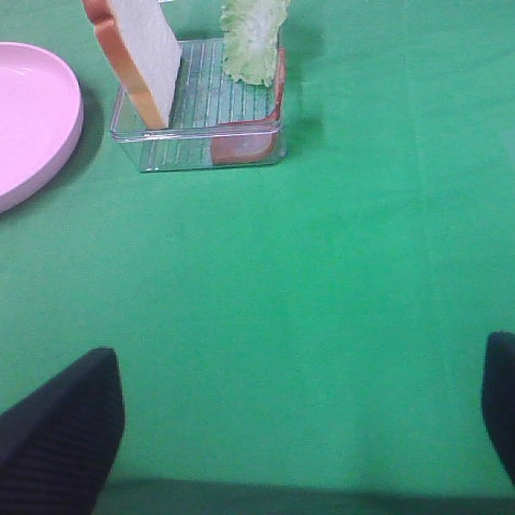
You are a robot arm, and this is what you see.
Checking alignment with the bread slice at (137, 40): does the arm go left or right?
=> Left.
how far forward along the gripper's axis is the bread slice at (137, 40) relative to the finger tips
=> About 34.7 cm.
